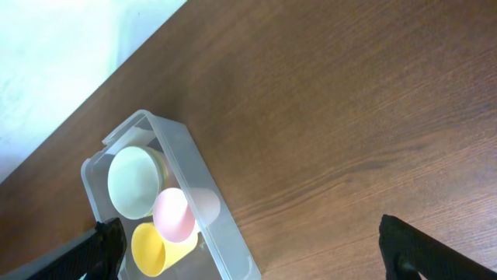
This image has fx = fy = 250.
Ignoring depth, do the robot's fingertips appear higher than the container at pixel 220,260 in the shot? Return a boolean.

True.

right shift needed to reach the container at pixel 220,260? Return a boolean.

false

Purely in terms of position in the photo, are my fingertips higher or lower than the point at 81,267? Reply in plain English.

The fingertips are higher in the photo.

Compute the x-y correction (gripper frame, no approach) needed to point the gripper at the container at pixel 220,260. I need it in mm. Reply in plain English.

The in-plane displacement from the gripper axis to the container at pixel 220,260 amounts to 34 mm left and 199 mm down.

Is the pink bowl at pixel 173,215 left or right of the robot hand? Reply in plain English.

Horizontally, the pink bowl at pixel 173,215 is offset from the gripper to the left.

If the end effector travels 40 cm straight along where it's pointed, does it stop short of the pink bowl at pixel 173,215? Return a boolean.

false

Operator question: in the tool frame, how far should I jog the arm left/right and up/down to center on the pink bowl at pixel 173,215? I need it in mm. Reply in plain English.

The alignment correction needed for the pink bowl at pixel 173,215 in gripper coordinates is 102 mm left and 169 mm down.

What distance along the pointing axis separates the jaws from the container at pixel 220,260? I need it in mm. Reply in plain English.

The forward offset of the container at pixel 220,260 from the gripper's fingertips along the gripper's pointing direction is 151 mm.

